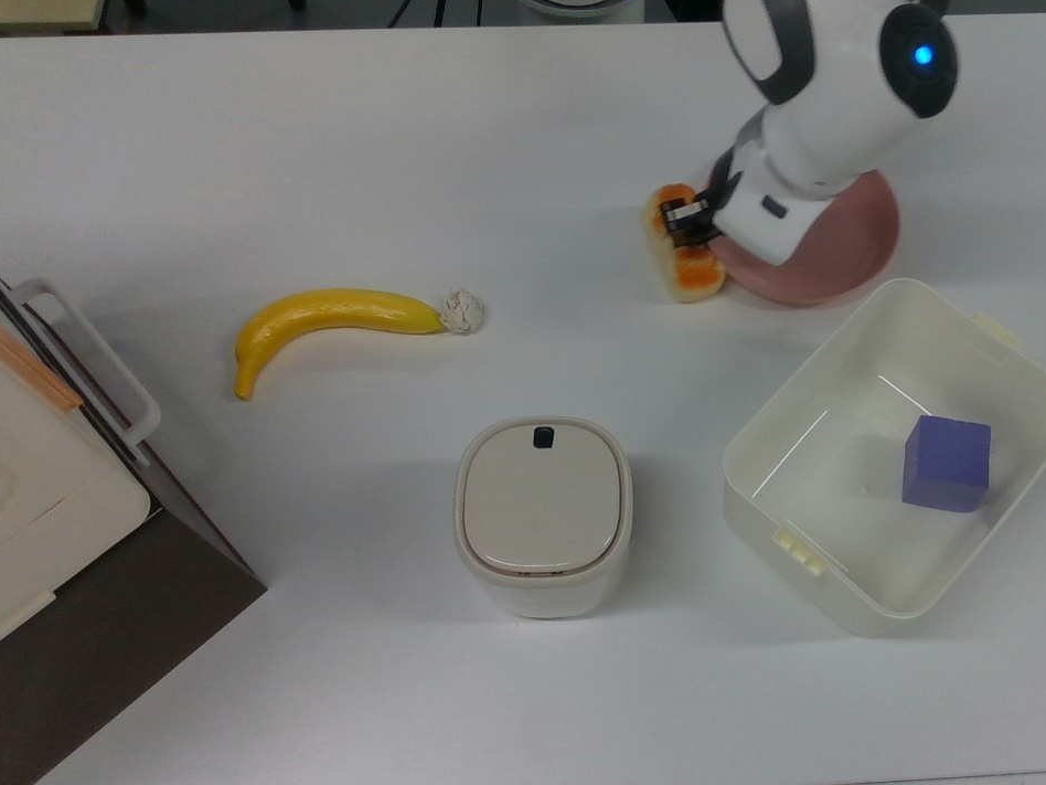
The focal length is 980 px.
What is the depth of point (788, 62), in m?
0.659
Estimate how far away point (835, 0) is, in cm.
63.8
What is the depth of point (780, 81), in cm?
67.5
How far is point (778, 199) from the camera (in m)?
0.752
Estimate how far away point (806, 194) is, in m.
0.735
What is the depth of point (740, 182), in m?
0.733
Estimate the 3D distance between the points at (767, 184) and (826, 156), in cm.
6.3
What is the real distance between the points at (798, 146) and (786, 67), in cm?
5.9
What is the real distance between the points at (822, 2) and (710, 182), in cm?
20.5
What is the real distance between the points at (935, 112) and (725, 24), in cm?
16.2
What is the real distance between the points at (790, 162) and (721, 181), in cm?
10.0
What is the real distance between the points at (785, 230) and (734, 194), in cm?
4.7
